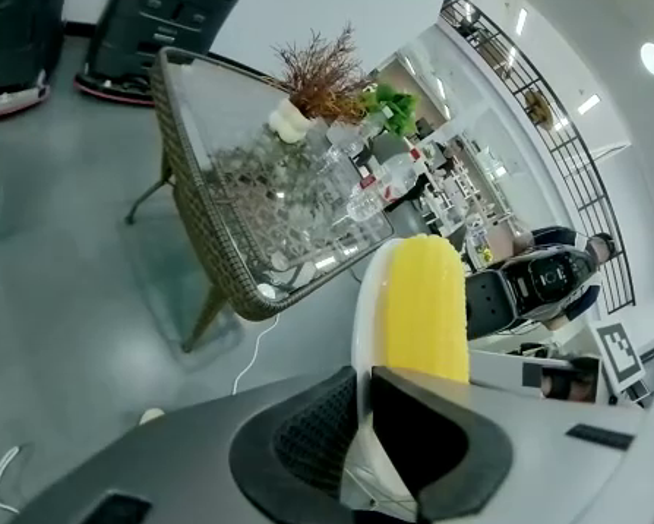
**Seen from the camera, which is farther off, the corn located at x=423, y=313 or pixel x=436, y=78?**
Pixel x=436, y=78

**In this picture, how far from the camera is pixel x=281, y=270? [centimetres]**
Roughly 35.0 cm

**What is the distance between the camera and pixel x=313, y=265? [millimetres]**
Roughly 408 mm

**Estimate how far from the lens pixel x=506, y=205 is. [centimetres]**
Roughly 335.8 cm

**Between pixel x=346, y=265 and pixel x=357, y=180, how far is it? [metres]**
Roughly 0.417 m

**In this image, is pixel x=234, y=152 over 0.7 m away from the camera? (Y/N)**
N

